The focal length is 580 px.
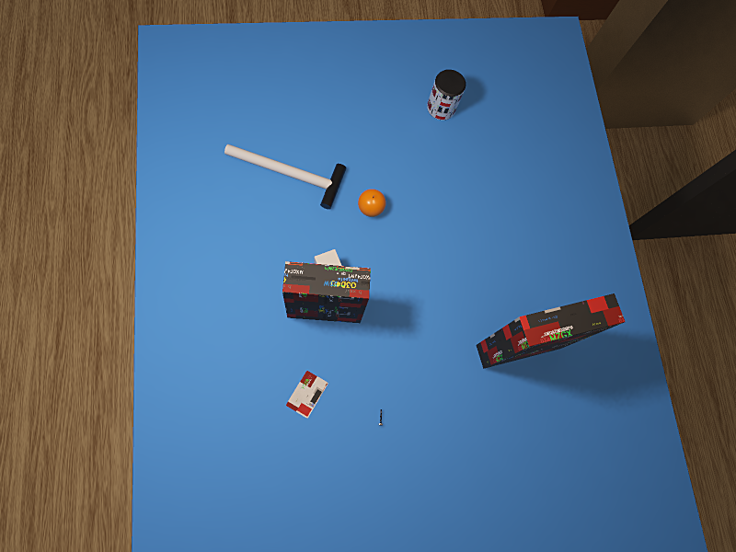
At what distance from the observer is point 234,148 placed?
53.44 inches

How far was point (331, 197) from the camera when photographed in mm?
1345

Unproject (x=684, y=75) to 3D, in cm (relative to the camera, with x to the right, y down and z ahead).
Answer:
(116.9, -73.8, 213.8)

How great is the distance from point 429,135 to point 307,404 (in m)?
0.715

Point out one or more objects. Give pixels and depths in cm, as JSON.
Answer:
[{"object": "card", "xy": [306, 394], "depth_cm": 123.4}, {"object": "can", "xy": [445, 94], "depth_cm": 135.6}, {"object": "box", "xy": [326, 292], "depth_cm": 107.8}, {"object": "hammer", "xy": [294, 172], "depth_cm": 135.5}]

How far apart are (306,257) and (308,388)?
29.7 centimetres

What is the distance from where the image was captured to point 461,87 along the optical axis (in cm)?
136.2

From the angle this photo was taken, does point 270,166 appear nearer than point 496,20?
Yes

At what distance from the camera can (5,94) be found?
226.7cm

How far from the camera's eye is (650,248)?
232.5cm

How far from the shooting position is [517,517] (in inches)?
47.30

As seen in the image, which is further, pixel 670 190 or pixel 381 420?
pixel 670 190

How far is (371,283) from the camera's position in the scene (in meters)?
1.319

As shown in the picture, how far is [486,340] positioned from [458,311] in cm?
11.8

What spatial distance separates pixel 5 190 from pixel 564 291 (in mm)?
2008

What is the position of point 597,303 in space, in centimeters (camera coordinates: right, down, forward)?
(41.4, 4.9, 104.6)

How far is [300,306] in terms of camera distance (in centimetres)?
117.3

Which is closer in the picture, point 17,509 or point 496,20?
point 496,20
